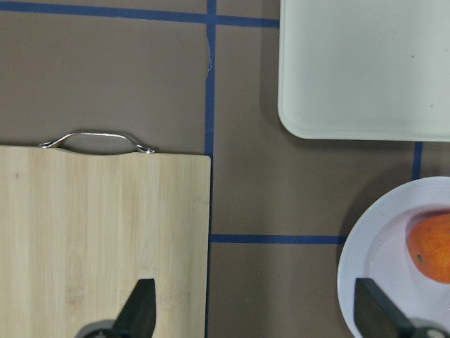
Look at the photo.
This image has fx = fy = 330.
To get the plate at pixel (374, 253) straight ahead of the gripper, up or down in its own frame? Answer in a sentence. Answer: It's down in the gripper's frame.
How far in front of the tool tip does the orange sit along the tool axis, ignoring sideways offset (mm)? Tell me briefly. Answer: About 202 mm along the axis.
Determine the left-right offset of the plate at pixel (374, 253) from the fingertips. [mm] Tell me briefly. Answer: From here, 157 mm to the right.
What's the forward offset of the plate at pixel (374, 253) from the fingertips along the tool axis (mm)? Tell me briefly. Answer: Close to 208 mm.
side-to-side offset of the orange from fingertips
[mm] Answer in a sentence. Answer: My estimate is 216 mm to the right.
